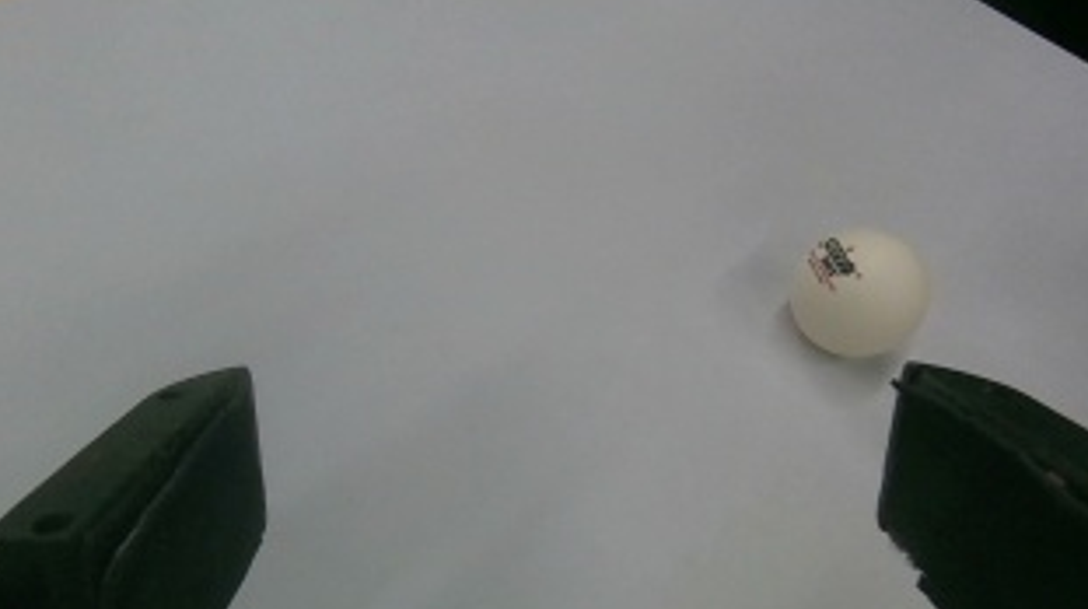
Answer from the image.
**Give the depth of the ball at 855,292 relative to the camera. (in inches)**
Depth: 8.7 in.

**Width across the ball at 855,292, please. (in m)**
Approximately 0.038 m.

